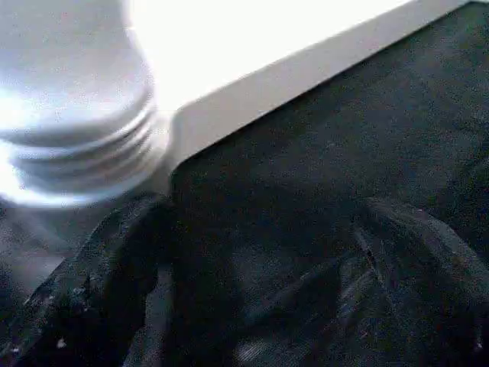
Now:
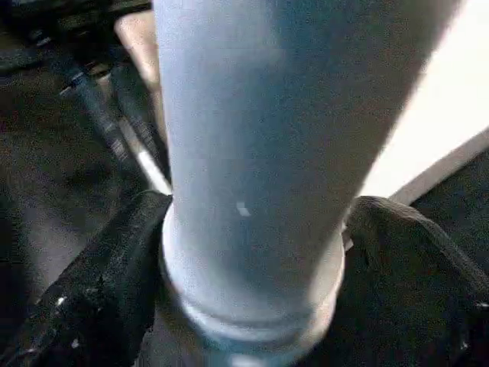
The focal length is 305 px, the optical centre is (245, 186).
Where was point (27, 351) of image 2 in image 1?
on the gripper
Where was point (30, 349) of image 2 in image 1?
on the gripper
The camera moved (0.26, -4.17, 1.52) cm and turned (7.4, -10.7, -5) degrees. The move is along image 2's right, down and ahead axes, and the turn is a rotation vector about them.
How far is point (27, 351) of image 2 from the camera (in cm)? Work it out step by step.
Match in image 1: it moves with the camera, so can't triangulate
Estimated depth ≈ 4.8 cm
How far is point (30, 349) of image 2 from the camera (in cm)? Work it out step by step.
Match in image 1: it moves with the camera, so can't triangulate
Estimated depth ≈ 4.8 cm
